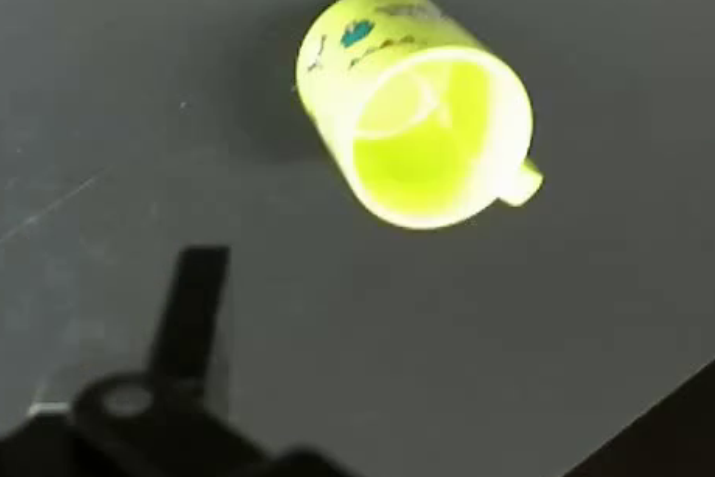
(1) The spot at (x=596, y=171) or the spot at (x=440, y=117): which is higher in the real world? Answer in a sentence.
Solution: The one that's higher is the spot at (x=440, y=117).
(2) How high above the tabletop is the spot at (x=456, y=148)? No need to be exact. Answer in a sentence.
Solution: Relative to the tabletop, the height of the spot at (x=456, y=148) is 7 centimetres.
